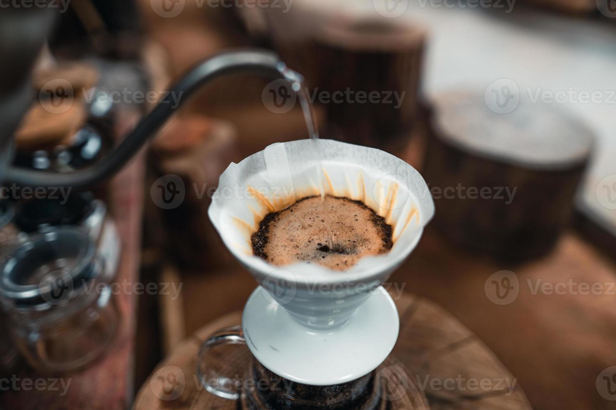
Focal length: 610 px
How far would I have to move to get from the spot at pixel (321, 337) to the paper coffee filter at pixel (304, 180) in a straight line? [centimeters] Roughly is fine. Just the number.
Answer: 8
How long would a straight line from the spot at pixel (100, 334) to the spot at pixel (354, 172) be? [centimeters] Roughly is fine. Just the number.
Answer: 25
What's the camera depth reading for the paper coffee filter at pixel (304, 180)? [centimeters] Roughly is fine. Just the number.
Answer: 31
At what distance from the camera does the spot at pixel (100, 334) appear? [centimeters] Roughly is fine. Just the number.
Answer: 45
What distance is the spot at pixel (451, 344) from the camera at? [centimeters] Roughly is fine. Just the number.
Answer: 39
If I'm looking through this camera, how far away is the spot at pixel (354, 172)? [centimeters] Roughly is fine. Just the number.
Answer: 31
If I'm looking through this camera, how far away is the spot at pixel (321, 337)? [centimeters] Roughly is fine. Just the number.
Answer: 30
